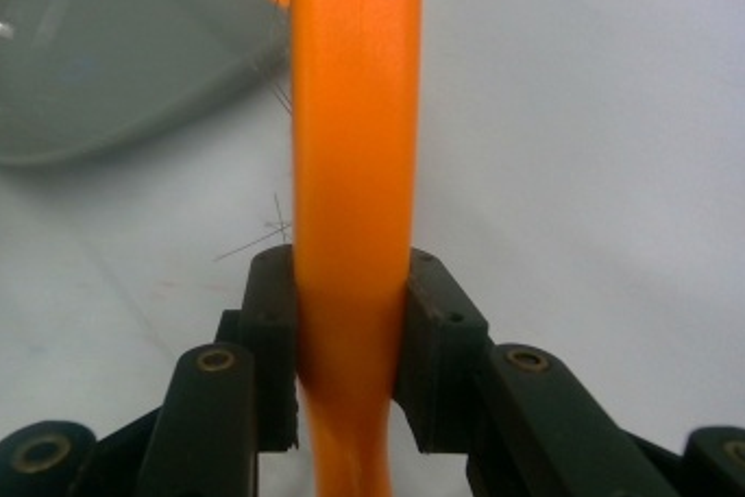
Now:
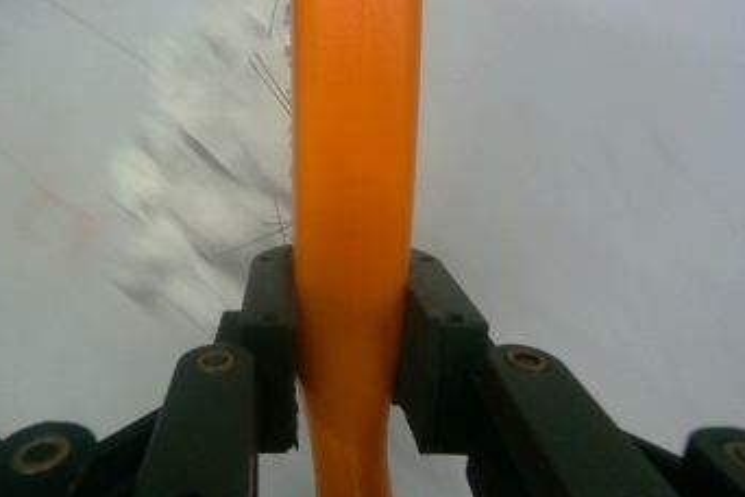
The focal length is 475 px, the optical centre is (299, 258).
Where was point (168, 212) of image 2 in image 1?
out of view
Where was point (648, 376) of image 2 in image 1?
out of view
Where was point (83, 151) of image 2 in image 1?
out of view
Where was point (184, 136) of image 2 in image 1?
out of view
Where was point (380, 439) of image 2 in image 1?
on the gripper
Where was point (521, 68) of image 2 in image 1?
out of view
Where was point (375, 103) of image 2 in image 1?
moved
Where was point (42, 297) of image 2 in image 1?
out of view
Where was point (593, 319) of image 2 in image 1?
out of view
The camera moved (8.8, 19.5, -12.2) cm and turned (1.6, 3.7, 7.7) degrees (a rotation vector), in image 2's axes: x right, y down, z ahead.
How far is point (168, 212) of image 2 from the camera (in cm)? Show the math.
Match in image 1: out of view, so can't triangulate
Depth: about 23.9 cm
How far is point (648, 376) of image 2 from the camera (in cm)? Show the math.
Match in image 1: out of view, so can't triangulate
Depth: about 17.2 cm
